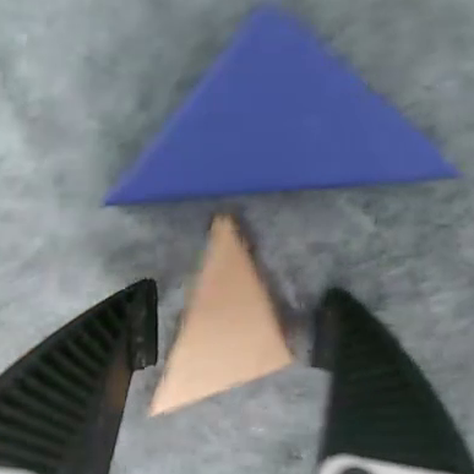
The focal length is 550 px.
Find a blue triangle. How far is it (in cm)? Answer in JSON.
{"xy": [279, 118], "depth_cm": 10.1}
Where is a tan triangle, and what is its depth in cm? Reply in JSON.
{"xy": [230, 344], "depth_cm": 11.7}
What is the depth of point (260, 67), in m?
0.100
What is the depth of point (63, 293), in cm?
12.5
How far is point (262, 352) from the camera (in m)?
0.117
